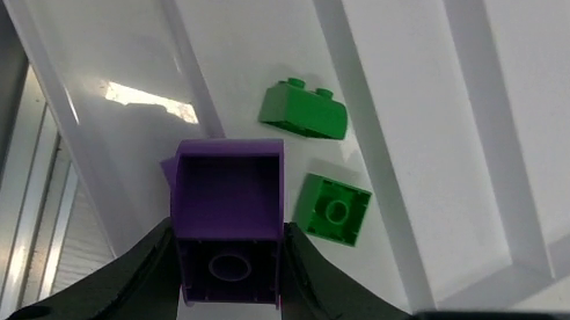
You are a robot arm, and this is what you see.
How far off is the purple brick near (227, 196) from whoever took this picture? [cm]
13.7 centimetres

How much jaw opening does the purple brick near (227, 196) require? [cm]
3.2 centimetres

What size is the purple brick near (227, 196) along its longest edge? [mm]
52 millimetres

